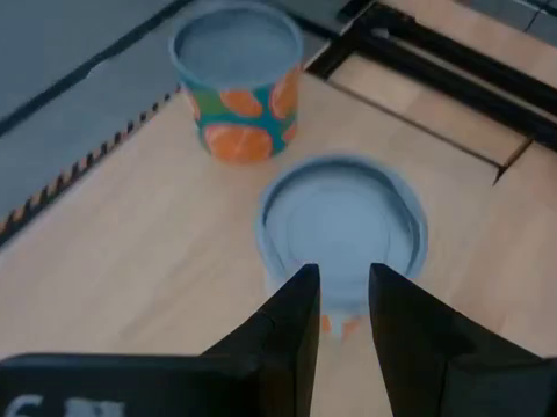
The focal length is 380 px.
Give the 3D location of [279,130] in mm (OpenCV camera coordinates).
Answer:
(1, -42, 205)

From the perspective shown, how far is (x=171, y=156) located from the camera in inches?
8.72

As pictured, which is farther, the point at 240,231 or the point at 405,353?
the point at 240,231

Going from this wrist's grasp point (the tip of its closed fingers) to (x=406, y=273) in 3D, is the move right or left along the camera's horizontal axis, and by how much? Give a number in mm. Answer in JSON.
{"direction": "right", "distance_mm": 27}

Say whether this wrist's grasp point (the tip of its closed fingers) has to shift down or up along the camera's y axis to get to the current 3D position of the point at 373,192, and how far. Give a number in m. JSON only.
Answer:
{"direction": "up", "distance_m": 0.026}

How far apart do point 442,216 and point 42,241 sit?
210 millimetres

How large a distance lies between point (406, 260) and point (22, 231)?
0.188 m

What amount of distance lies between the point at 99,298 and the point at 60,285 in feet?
0.066

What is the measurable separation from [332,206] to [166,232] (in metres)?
0.096

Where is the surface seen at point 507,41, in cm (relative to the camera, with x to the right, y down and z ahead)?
(31.1, -22.8, 48.6)

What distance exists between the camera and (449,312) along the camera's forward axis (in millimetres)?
72

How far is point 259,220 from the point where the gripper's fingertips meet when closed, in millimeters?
41

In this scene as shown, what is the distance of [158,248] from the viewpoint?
0.639ft

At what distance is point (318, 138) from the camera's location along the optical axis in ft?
0.749

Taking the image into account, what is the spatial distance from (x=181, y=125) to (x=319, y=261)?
0.140m

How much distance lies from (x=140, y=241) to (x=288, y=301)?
0.138 meters

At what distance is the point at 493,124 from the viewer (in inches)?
16.58

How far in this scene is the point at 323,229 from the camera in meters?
0.142

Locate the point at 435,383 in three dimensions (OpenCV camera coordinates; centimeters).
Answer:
(2.6, 2.9, 6.0)

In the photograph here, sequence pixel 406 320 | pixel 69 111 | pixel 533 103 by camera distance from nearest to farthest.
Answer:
pixel 406 320, pixel 533 103, pixel 69 111

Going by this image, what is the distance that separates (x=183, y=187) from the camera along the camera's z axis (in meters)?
0.212

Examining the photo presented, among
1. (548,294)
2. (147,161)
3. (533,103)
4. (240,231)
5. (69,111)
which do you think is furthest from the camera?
(69,111)

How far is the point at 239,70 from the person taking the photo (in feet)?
0.608

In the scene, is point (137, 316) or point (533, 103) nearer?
point (137, 316)

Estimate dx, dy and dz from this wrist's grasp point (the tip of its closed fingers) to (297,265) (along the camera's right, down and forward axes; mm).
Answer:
(-12, 0, 25)

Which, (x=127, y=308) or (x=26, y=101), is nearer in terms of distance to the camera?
(x=127, y=308)

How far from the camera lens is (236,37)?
198 mm
